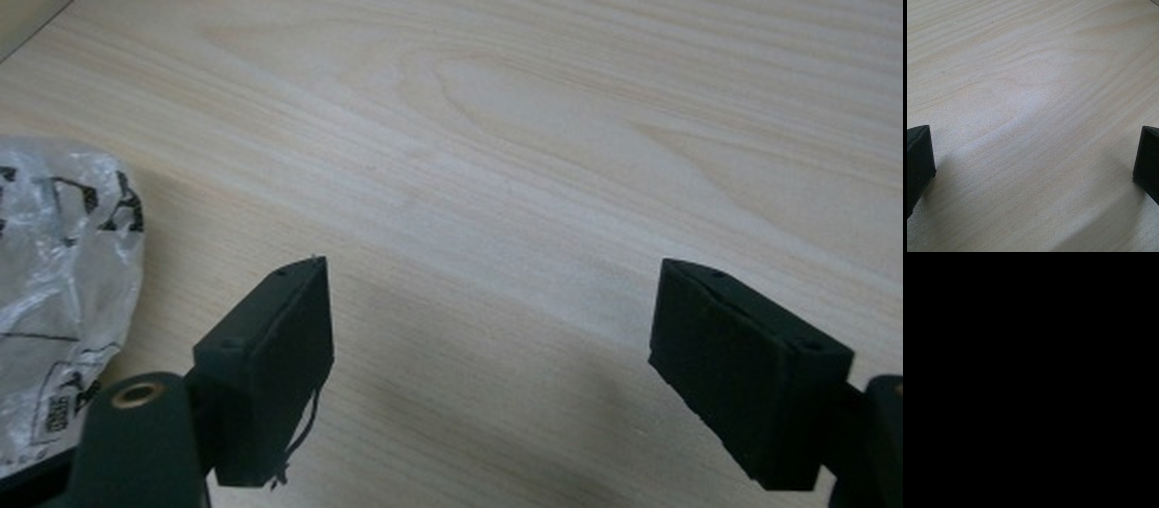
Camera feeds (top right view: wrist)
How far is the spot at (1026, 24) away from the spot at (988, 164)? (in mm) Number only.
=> 95
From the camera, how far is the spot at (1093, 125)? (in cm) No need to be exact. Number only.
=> 12
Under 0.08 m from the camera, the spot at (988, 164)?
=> No.
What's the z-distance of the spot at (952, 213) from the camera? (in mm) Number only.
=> 93
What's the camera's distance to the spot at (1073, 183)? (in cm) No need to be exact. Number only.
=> 10
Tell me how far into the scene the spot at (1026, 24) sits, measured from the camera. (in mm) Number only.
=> 147
